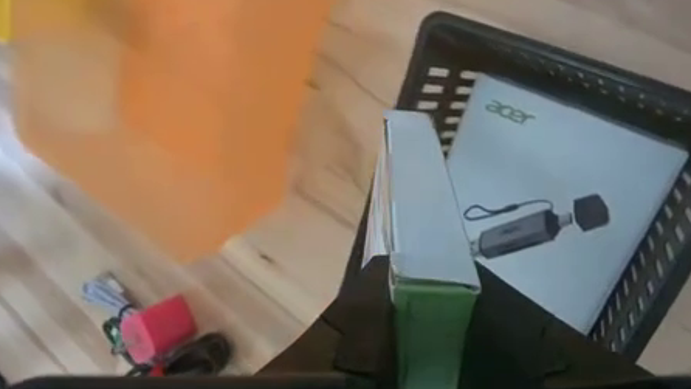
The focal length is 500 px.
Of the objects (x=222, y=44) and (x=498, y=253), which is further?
(x=222, y=44)

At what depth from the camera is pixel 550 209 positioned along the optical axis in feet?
0.667

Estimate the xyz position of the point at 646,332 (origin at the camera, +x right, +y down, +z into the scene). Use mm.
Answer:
(101, 46, 163)

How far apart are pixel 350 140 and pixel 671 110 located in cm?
15.8

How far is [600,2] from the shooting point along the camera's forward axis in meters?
0.195

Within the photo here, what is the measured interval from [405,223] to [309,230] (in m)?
0.212

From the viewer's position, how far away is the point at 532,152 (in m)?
0.202

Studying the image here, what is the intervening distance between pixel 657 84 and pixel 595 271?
0.080 meters

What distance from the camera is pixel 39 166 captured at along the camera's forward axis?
477 mm

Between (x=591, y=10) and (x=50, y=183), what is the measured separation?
463mm

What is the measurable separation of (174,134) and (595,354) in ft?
1.107

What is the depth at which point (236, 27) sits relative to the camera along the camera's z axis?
12.09 inches

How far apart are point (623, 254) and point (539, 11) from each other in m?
0.106

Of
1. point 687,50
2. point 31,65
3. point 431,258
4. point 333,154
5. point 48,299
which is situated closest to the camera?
point 431,258

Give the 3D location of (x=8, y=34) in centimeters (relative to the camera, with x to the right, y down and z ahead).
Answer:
(-22.3, -10.6, 34.4)

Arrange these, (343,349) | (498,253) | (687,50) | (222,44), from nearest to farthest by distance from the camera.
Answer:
1. (343,349)
2. (687,50)
3. (498,253)
4. (222,44)

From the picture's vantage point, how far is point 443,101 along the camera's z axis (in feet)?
0.671

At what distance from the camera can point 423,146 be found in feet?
0.434

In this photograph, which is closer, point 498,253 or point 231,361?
point 498,253

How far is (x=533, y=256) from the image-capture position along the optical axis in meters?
0.212

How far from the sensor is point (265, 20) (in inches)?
11.53

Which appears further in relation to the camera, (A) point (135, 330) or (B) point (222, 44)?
(A) point (135, 330)

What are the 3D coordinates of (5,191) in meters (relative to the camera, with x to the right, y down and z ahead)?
(-0.343, -0.003, 0.528)
